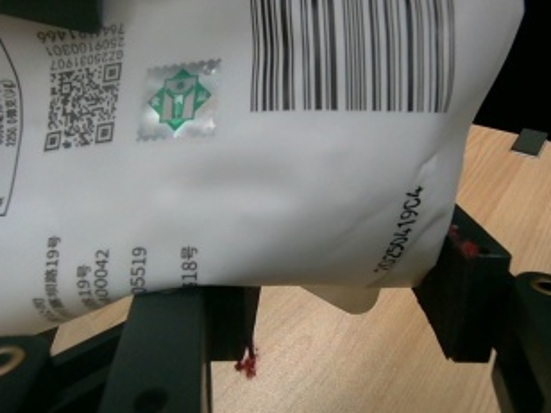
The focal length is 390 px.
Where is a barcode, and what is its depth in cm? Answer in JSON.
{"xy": [353, 42], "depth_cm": 5.3}
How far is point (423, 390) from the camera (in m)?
0.163
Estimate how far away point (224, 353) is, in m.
0.071
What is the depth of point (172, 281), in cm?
5.8
